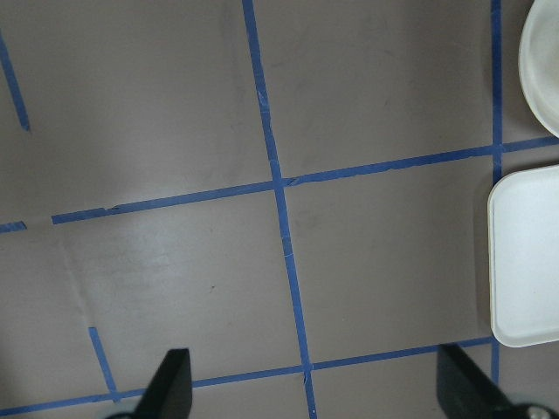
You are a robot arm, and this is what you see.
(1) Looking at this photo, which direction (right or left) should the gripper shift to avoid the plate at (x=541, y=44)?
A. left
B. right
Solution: A
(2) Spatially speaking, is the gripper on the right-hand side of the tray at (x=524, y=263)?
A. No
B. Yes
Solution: A
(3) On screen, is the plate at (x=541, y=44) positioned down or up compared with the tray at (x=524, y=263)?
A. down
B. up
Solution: B
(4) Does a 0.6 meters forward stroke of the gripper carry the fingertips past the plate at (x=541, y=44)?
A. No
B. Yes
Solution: B
